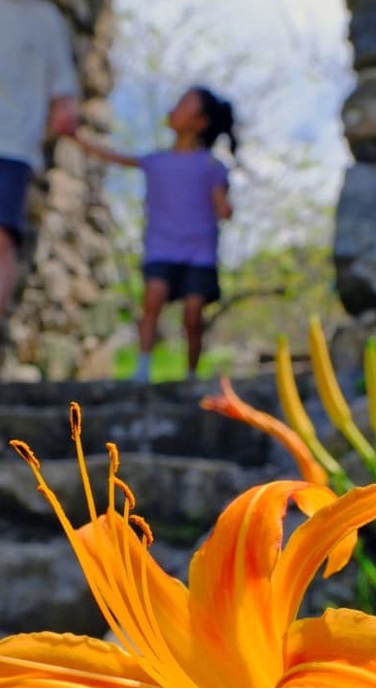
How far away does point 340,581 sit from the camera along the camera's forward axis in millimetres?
2006

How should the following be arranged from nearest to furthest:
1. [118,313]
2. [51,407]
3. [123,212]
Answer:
1. [51,407]
2. [118,313]
3. [123,212]

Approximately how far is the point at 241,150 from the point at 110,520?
10.9 metres

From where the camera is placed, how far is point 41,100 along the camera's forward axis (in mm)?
4045

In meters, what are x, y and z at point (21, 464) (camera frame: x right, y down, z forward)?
(-0.42, 0.30, 2.43)

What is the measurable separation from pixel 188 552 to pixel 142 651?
157cm

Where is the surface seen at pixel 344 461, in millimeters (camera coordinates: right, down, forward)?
(335, 252, 2103)

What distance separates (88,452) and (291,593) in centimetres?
207

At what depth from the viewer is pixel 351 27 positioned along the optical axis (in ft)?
9.56

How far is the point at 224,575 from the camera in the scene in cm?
53

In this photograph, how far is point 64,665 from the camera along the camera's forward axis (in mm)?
503

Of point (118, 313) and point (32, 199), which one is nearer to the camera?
point (32, 199)

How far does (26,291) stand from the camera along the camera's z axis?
5.31 m

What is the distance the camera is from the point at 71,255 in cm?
586

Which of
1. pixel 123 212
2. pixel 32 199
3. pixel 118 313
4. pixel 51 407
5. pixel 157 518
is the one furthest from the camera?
pixel 123 212

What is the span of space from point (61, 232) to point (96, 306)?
2.25 ft

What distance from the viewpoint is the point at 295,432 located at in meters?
0.89

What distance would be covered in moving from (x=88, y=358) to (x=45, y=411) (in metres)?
3.62

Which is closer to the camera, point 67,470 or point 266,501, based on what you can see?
point 266,501

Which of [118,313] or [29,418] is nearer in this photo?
[29,418]

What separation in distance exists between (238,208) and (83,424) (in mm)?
8837

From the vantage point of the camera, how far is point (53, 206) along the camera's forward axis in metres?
5.56

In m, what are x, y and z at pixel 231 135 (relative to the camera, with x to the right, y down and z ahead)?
(0.20, -0.97, 4.79)
